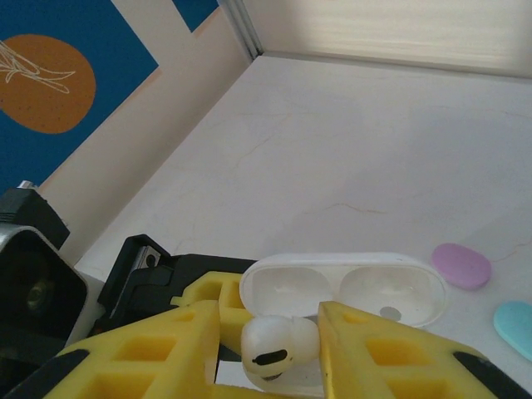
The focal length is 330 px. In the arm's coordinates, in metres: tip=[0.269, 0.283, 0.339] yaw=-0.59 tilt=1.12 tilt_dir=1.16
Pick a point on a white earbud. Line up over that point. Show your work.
White earbud: pixel (281, 341)
Going straight down, the gripper lands at: (269, 316)
Error right in the image ≈ 0.006 m
Error up in the image ≈ -0.008 m
Image right, in the arm's axes = (cos(yaw), sin(yaw)) = (cos(-0.59), sin(-0.59)) = (0.831, -0.556)
Image up, in the arm's axes = (-sin(yaw), cos(yaw)) = (0.556, 0.831)
Move = error right × image right + error up × image up = 0.006 × (0.831, -0.556) + (-0.008) × (0.556, 0.831) = (0.001, -0.010) m
Goal = tip + move = (0.269, 0.283) + (0.001, -0.010) = (0.270, 0.273) m
Distance to move = √(0.001² + (-0.010)²) = 0.010 m
Lined up before moving (within 0.02 m)? 0.010 < 0.02, so yes
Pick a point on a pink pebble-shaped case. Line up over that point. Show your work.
Pink pebble-shaped case: pixel (462, 266)
Going straight down, the gripper lands at: (269, 316)
Error right in the image ≈ 0.116 m
Error up in the image ≈ 0.123 m
Image right, in the arm's axes = (cos(yaw), sin(yaw)) = (cos(-0.59), sin(-0.59)) = (0.831, -0.556)
Image up, in the arm's axes = (-sin(yaw), cos(yaw)) = (0.556, 0.831)
Move = error right × image right + error up × image up = 0.116 × (0.831, -0.556) + 0.123 × (0.556, 0.831) = (0.165, 0.038) m
Goal = tip + move = (0.269, 0.283) + (0.165, 0.038) = (0.434, 0.321) m
Distance to move = √(0.165² + 0.038²) = 0.169 m
Lined up before moving (within 0.02 m)? 0.169 ≥ 0.02, so no
